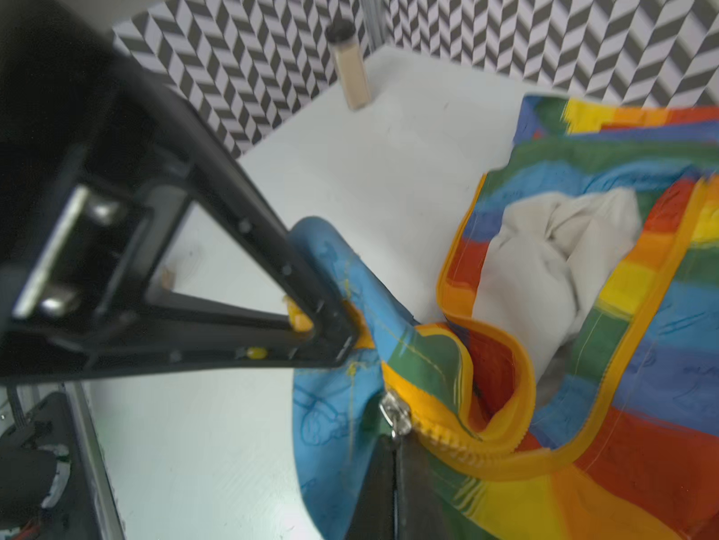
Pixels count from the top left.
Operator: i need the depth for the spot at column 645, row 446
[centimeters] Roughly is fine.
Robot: about 17 centimeters
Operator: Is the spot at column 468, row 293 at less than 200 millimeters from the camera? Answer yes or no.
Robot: no
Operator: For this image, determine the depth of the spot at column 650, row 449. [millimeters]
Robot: about 165 millimeters
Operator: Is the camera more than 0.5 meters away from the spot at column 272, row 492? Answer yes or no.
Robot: no
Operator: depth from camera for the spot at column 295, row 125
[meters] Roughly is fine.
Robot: about 0.67 meters
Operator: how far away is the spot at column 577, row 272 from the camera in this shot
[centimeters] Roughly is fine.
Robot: about 24 centimeters
